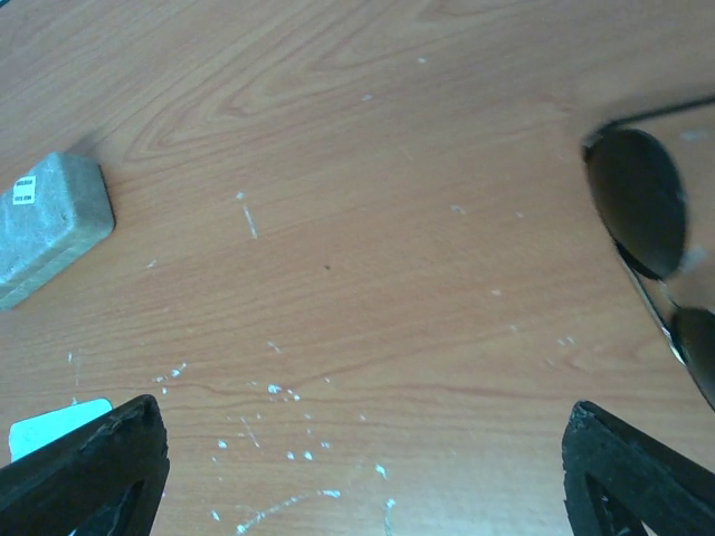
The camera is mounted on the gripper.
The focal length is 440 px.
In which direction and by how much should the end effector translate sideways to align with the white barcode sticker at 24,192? Left: 25.5 centimeters
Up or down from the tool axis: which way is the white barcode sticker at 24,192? Down
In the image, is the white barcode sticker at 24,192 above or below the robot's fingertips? Above
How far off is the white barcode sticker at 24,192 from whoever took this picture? About 32.5 centimeters
